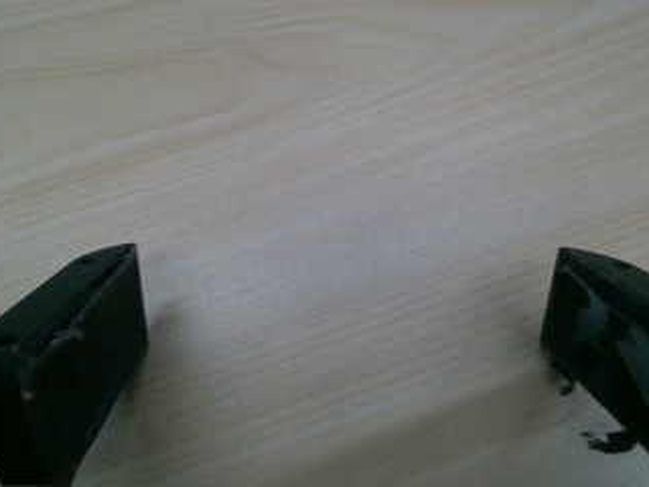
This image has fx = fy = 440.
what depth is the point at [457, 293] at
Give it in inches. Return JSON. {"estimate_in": 4.2}
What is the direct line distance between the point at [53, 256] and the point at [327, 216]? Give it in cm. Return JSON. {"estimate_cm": 7.1}
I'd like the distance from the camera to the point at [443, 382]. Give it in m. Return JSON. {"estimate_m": 0.098}
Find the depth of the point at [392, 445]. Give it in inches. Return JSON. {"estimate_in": 3.6}
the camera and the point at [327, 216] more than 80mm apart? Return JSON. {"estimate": true}
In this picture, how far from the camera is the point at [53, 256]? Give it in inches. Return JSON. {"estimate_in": 4.3}
